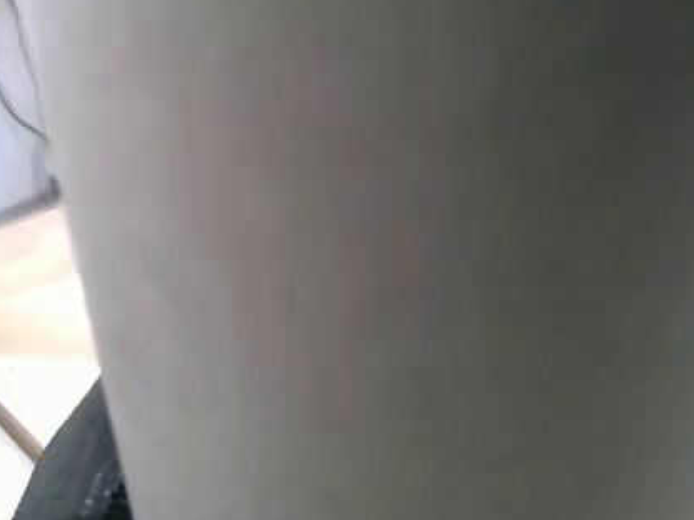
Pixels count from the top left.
The point at (444,112) sits 4.3cm from the camera.
The point at (244,215) has a depth from the camera of 4.8cm.
The camera sees the point at (189,180) at a depth of 4.8cm.
The z-distance from the camera to the point at (342,334) is 5.1cm.
The point at (222,344) is at a depth of 5.3cm.
The point at (623,145) has a depth from the camera of 4.5cm.
